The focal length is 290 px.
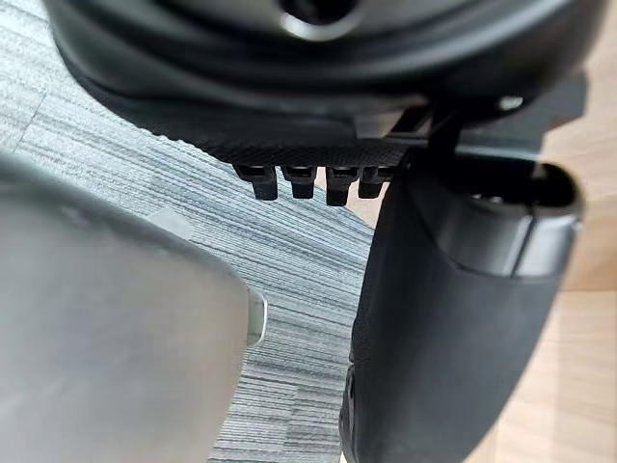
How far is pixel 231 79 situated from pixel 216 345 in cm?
9.0

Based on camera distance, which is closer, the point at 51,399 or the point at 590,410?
the point at 51,399

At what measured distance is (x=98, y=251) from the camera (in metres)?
0.08

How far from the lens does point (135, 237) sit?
0.09 meters

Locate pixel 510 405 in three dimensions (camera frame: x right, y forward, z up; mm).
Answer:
(381, 576, -322)

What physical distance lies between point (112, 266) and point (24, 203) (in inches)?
0.98

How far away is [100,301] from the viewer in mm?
78

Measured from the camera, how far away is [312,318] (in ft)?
1.75

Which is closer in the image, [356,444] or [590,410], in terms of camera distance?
[356,444]

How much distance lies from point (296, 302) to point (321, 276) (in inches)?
2.78

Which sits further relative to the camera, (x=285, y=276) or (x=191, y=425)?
(x=285, y=276)

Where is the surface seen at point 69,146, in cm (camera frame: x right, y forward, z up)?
(-34.5, 39.3, 13.7)

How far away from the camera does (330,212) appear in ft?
1.90

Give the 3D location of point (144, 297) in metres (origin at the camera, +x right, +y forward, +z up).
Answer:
(-0.052, 0.085, -0.015)

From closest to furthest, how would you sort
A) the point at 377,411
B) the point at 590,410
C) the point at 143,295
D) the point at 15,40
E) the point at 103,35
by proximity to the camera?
the point at 103,35 → the point at 377,411 → the point at 143,295 → the point at 15,40 → the point at 590,410

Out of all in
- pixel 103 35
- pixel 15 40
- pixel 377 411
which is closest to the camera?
pixel 103 35

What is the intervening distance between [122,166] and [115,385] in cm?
44.4

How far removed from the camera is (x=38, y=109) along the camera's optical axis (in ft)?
1.25

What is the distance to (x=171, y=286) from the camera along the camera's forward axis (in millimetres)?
92

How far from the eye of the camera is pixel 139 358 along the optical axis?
0.08 meters

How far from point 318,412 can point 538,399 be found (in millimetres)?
415

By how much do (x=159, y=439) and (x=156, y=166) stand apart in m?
0.45

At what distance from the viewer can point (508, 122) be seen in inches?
1.79
